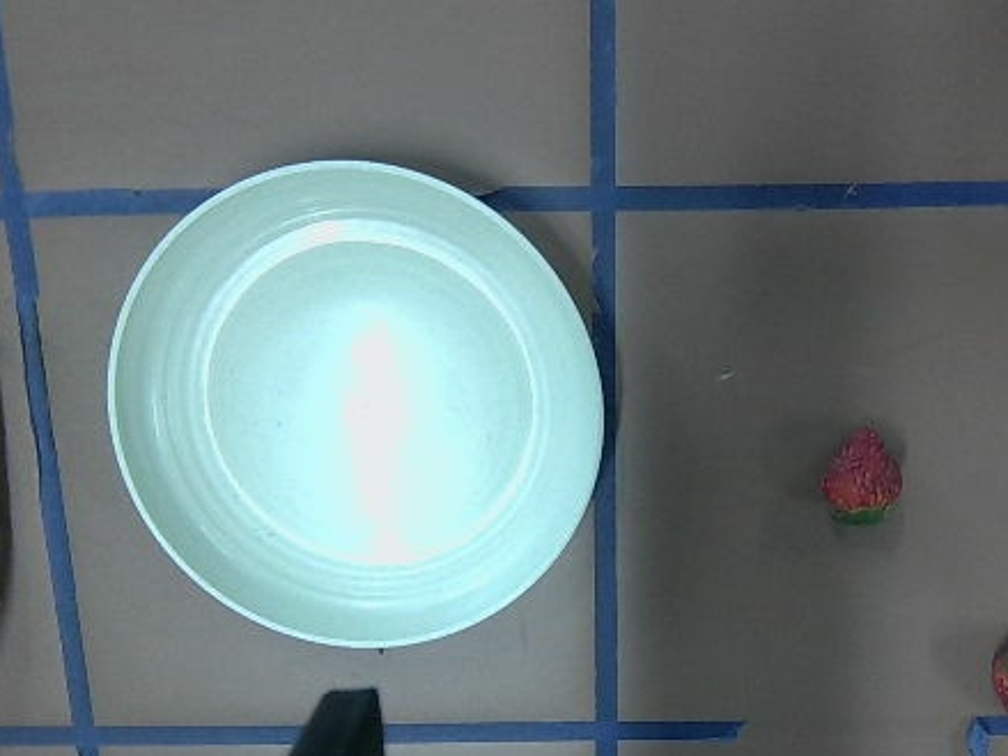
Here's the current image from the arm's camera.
Suppose the strawberry @ (862, 483) exactly fills one box and the plate @ (357, 396) exactly fills another. Which box holds the strawberry @ (862, 483), the bigger box or the smaller box? -> the smaller box
The strawberry @ (862, 483) would fall on which page of a book spread, left or right, if the image is printed mirrored? -> left
Is it a mistake to think the plate @ (357, 396) is larger in real life than the strawberry @ (862, 483)? -> no
To centre the strawberry @ (862, 483) in the photo, should the camera be panned left or right? -> right
